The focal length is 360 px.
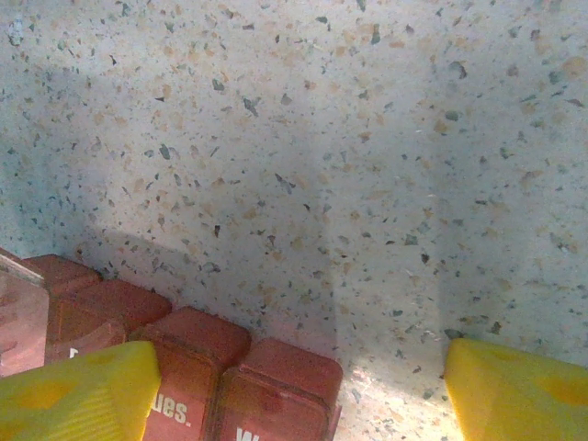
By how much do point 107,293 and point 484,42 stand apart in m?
0.121

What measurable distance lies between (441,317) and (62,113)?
5.36 inches

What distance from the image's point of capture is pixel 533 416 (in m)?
0.061

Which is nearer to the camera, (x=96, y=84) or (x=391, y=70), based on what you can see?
(x=391, y=70)

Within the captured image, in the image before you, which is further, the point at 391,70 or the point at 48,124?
the point at 48,124

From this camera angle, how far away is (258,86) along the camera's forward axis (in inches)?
3.91

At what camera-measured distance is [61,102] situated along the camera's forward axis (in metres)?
0.121

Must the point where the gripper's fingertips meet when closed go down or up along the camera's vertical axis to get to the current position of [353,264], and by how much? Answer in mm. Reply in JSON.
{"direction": "up", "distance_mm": 24}

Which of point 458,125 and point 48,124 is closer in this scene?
point 458,125

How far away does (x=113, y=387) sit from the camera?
0.236 ft

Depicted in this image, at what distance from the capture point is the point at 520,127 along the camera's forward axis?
0.268 ft

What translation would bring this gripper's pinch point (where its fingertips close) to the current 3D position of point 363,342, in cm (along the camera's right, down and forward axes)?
(1.7, -0.2, 0.7)

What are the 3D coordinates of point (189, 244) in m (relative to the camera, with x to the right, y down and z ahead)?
(-0.033, 0.006, 0.113)

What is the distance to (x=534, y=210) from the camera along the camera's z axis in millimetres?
83

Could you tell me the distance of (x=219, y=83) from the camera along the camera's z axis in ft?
0.337

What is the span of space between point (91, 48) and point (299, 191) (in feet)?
0.274

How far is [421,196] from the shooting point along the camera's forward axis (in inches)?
3.55

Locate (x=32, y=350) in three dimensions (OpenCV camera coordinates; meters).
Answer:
(-0.080, 0.038, 0.108)

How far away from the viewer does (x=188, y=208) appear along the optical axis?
0.365 ft

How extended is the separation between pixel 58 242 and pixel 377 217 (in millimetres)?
114

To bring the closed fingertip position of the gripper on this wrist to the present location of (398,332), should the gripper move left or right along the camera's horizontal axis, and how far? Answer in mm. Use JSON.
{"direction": "right", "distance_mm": 26}

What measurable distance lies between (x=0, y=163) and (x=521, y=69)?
17.1cm

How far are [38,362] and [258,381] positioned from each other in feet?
0.236

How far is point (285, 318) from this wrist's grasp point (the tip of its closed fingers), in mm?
15

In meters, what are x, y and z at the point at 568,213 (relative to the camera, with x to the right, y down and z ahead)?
(0.062, -0.002, 0.081)
